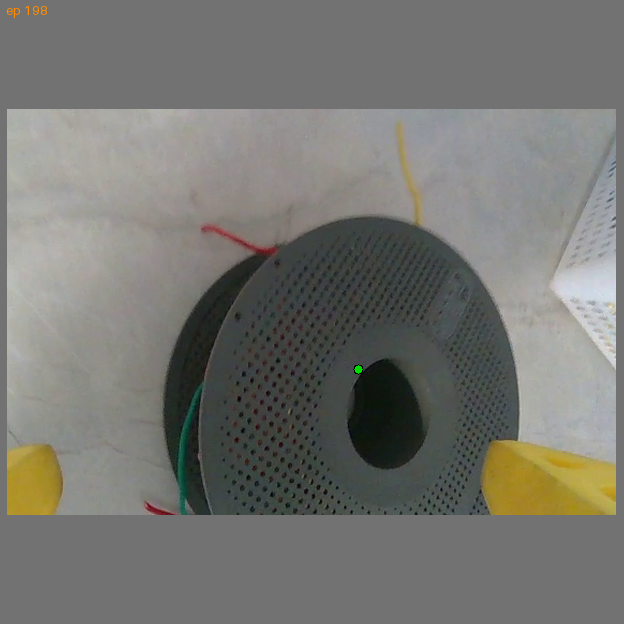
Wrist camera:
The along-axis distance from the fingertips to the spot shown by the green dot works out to 9.9 cm.
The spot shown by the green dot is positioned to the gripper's right.
